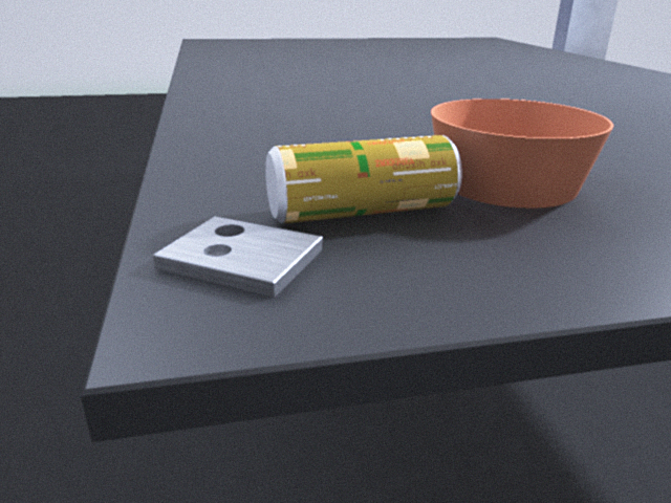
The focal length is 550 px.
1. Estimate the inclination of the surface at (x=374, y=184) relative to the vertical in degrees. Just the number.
8
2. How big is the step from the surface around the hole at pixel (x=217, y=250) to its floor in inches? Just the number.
0.2
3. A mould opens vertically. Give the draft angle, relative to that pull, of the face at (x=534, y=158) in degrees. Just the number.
13
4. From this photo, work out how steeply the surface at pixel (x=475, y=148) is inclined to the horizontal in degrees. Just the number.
76
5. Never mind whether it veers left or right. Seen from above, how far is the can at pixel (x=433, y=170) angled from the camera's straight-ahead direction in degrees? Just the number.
73
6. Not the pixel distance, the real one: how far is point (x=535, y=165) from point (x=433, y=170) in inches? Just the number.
3.1
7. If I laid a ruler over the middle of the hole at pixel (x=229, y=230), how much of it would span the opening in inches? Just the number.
0.8
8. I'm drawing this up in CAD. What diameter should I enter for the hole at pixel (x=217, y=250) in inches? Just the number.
0.7
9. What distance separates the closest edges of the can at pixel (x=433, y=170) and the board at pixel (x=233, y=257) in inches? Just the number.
0.5
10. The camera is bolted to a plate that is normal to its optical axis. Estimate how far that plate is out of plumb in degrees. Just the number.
26
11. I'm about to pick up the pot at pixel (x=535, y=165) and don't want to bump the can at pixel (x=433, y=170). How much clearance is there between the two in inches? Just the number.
0.4
